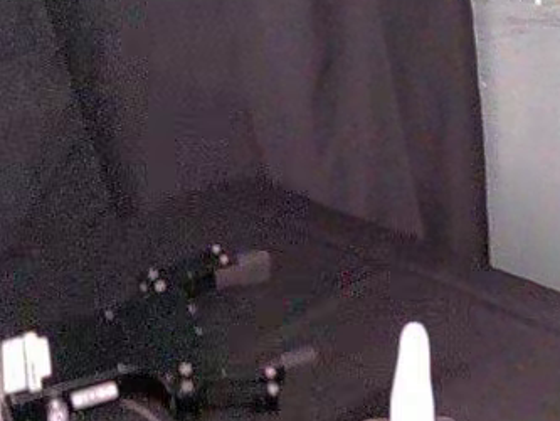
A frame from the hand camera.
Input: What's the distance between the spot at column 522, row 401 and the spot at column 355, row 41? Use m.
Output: About 0.553 meters.
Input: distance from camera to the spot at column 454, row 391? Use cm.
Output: About 45.2 centimeters.
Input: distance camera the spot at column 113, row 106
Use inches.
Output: About 31.2 inches.
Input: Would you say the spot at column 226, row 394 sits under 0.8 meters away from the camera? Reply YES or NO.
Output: YES.
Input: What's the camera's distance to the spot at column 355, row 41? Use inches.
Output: About 33.6 inches.
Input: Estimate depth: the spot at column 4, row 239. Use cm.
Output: About 78.8 centimeters.
